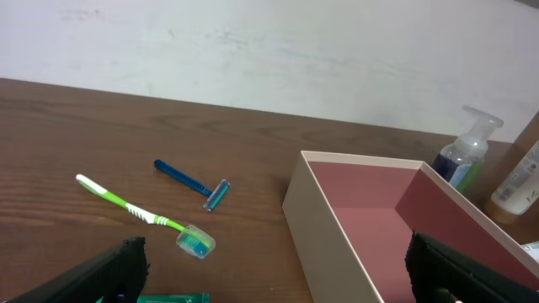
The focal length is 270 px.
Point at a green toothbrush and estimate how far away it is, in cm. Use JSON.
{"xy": [195, 241], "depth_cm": 28.8}
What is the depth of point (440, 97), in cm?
72.1
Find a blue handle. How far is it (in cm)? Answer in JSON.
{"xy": [177, 175], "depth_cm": 37.3}
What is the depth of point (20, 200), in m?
0.29
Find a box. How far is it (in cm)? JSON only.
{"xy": [362, 198], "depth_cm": 40.8}
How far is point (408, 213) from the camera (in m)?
0.40
